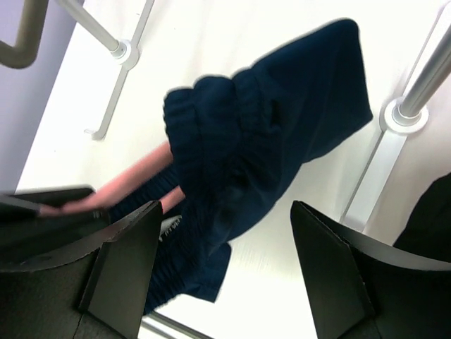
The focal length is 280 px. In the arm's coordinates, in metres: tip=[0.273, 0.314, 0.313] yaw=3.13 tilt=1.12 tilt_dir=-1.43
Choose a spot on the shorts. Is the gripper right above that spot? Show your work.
Shorts: pixel (260, 141)
Going straight down, the gripper lands at: (225, 208)
Error right in the image ≈ 0.023 m
Error up in the image ≈ 0.031 m
Image right, in the arm's axes = (cos(yaw), sin(yaw)) = (cos(3.13), sin(3.13)) = (-1.000, 0.012)
Image up, in the arm's axes = (-sin(yaw), cos(yaw)) = (-0.012, -1.000)
Move = error right × image right + error up × image up = 0.023 × (-1.000, 0.012) + 0.031 × (-0.012, -1.000) = (-0.023, -0.031) m
Goal = tip + move = (0.273, 0.314) + (-0.023, -0.031) = (0.250, 0.283) m
Distance to move = √((-0.023)² + (-0.031)²) = 0.039 m
Lined up (within 0.02 m)? 0.039 ≥ 0.02, so no
